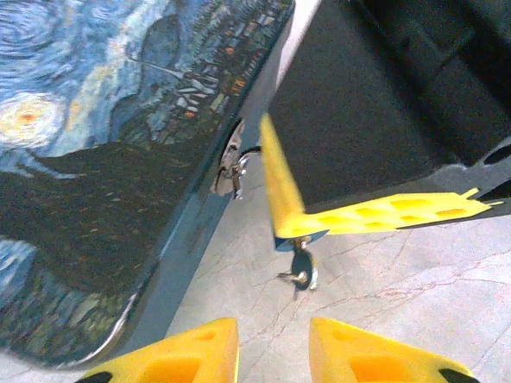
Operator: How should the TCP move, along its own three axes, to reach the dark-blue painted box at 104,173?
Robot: 5.3 centimeters to the left, 3.6 centimeters up, 3.1 centimeters forward
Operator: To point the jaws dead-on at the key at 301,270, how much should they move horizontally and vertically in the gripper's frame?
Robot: 1.0 centimeters to the right, 0.2 centimeters up
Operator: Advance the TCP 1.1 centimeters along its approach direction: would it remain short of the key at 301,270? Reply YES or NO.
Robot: YES
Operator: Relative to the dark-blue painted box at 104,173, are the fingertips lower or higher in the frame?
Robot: lower
